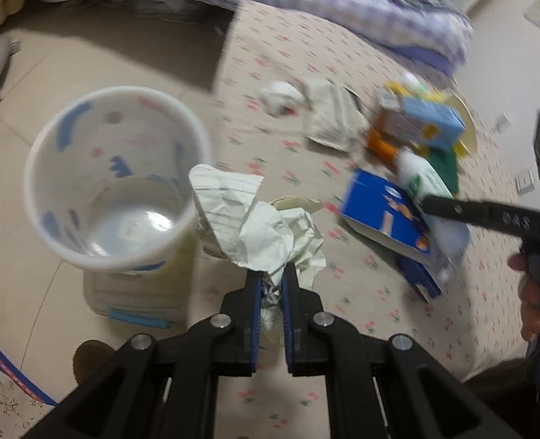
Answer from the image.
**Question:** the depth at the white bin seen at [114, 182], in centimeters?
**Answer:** 34.1cm.

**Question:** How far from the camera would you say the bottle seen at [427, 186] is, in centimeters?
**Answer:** 20.1cm.

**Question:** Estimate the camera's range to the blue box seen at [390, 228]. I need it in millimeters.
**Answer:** 207mm.

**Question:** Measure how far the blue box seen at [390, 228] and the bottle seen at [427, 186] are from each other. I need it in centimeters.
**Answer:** 5.4cm.

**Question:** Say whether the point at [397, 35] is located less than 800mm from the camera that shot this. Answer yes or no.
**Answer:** Yes.

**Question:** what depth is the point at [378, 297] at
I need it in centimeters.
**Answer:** 20.7cm.

